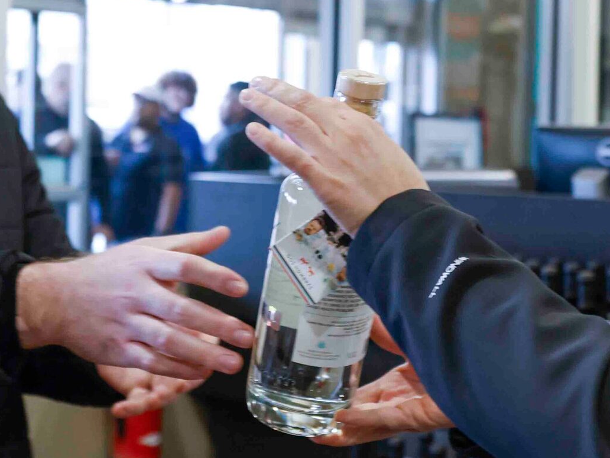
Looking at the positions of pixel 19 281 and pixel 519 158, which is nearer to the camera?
pixel 19 281

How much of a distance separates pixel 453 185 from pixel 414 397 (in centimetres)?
202

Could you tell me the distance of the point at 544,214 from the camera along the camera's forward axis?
8.92 ft

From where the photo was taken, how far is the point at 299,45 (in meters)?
4.30

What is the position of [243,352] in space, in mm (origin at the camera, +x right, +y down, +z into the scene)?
(-149, 308, 3073)

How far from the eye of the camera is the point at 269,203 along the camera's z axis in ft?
10.6

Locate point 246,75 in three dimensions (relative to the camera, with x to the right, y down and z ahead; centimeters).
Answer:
(-19, -52, 424)

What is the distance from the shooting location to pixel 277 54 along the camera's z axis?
170 inches

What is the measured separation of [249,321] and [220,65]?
4.05 feet

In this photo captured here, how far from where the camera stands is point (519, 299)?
0.83 m

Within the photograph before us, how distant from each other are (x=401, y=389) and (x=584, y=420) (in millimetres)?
511

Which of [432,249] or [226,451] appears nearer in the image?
[432,249]

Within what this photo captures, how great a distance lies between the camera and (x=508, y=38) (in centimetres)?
521

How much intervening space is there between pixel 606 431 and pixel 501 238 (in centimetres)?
205

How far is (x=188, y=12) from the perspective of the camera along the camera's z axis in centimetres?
414

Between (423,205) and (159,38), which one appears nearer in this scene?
(423,205)

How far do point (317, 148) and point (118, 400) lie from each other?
93 cm

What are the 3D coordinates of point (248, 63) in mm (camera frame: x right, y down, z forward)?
(-186, -563, 4244)

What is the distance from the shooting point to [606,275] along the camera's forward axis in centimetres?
245

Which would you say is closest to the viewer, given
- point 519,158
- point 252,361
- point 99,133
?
point 252,361

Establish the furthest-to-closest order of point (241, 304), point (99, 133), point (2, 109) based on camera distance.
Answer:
point (99, 133) > point (241, 304) > point (2, 109)

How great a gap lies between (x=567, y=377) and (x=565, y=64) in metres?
4.60

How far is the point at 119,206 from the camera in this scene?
3.76m
